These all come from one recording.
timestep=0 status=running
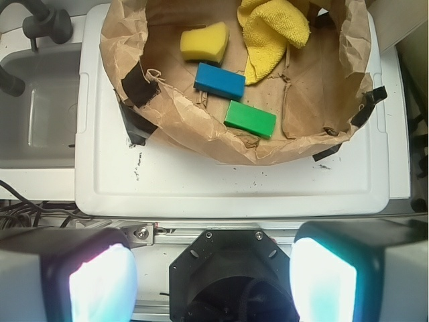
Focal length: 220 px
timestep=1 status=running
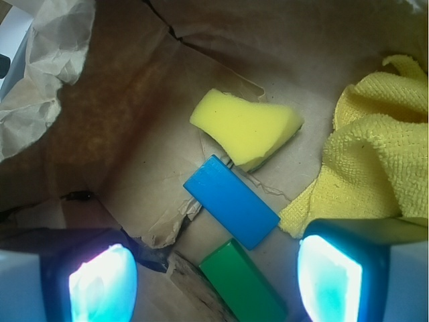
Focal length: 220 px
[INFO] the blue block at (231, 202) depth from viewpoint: 6 inches.
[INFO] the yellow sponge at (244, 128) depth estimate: 5 inches.
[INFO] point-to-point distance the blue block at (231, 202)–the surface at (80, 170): 5 inches.
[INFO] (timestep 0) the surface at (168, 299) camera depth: 11 inches.
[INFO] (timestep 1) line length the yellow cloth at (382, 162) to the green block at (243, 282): 4 inches.
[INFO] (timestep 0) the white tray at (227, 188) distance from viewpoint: 11 inches.
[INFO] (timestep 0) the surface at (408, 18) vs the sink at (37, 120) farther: The sink at (37, 120).
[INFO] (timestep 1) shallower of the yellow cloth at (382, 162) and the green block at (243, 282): The yellow cloth.
